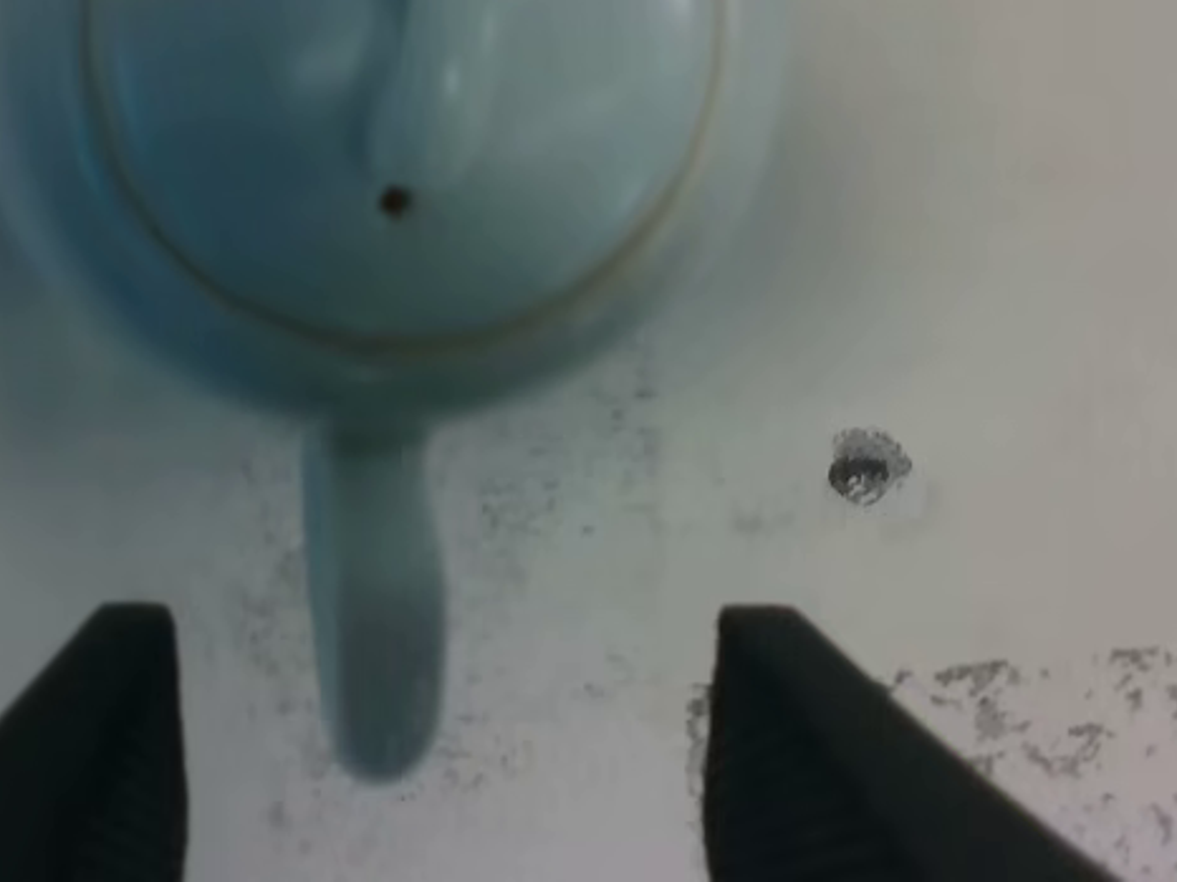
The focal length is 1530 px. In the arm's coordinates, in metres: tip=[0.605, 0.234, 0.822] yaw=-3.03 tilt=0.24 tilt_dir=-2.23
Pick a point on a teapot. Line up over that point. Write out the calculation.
Teapot: at (402, 49)
Going straight down, the gripper lands at: (431, 598)
Gap right in the image ≈ -0.005 m
Gap up in the image ≈ 0.050 m
Image right, in the arm's axes = (cos(yaw), sin(yaw)) = (cos(-3.03), sin(-3.03)) = (-0.994, -0.111)
Image up, in the arm's axes = (-sin(yaw), cos(yaw)) = (0.111, -0.994)
Move = gap right · image right + gap up · image up = -0.005 · (-0.994, -0.111) + 0.050 · (0.111, -0.994) = (0.011, -0.049) m
New position = tip + move = (0.605, 0.234) + (0.011, -0.049) = (0.616, 0.185) m
Distance to move = √(0.011² + (-0.049)²) = 0.050 m
Lined up to begin with (within 0.02 m)? 0.050 ≥ 0.02, so no
